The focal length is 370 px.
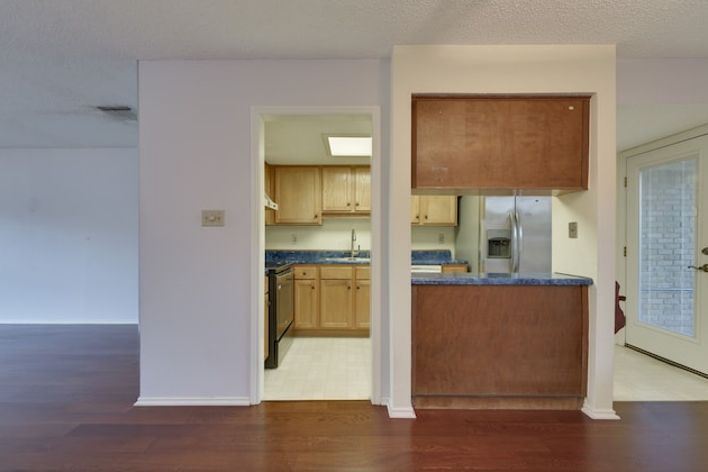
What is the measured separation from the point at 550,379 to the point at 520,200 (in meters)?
1.93

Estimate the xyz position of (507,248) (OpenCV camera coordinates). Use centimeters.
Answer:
(158, 13, 379)

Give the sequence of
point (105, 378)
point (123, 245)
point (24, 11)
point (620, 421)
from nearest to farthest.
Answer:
point (24, 11) < point (620, 421) < point (105, 378) < point (123, 245)

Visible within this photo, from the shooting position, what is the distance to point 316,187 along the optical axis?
15.4ft

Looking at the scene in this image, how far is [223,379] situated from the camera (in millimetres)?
2408

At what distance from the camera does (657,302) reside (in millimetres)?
3464

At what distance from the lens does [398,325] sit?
7.41ft

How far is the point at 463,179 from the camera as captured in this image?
234 cm

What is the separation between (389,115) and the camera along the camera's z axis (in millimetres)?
2385

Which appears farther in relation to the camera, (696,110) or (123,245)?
(123,245)

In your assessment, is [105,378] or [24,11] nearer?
[24,11]

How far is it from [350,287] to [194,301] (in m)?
2.10

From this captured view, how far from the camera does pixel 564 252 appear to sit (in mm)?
2589

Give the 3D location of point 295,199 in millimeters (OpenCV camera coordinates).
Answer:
(-756, -468, 4701)

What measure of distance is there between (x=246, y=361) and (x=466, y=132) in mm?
2054

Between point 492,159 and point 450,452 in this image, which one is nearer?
point 450,452

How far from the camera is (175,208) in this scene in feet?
7.87

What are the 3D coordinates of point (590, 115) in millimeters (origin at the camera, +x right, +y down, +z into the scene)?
(1487, -760, 2318)

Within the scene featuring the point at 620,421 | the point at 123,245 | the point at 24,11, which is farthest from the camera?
the point at 123,245

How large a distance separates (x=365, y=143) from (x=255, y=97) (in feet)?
4.95

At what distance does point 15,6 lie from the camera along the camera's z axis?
5.94 ft

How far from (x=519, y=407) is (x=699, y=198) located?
235 centimetres

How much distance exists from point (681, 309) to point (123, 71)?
190 inches
